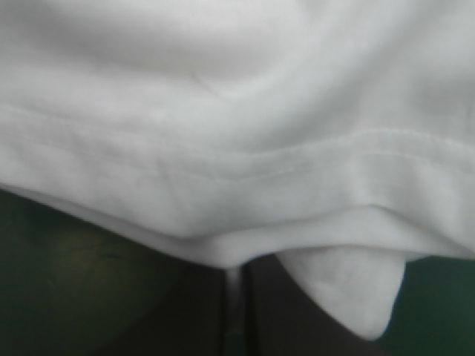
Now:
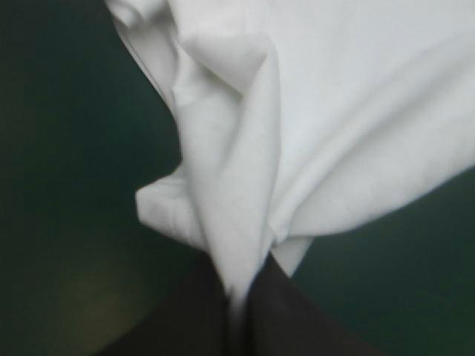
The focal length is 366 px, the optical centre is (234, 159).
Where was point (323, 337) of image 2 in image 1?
on the gripper
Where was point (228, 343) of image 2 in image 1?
on the gripper
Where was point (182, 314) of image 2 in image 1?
on the gripper
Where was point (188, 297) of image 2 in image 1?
on the gripper
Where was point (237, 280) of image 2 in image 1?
moved
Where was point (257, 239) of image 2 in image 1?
moved
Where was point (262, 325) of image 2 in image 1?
on the gripper
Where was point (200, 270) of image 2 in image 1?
on the gripper
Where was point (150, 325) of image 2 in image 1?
on the gripper
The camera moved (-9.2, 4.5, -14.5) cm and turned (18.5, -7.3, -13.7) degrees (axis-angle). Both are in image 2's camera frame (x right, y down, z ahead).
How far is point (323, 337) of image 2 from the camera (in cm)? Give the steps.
Same point in image 1: it moves with the camera, so can't triangulate
Depth by eye: about 6.3 cm
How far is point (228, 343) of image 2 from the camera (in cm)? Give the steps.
Same point in image 1: it moves with the camera, so can't triangulate
Depth by eye: about 9.2 cm
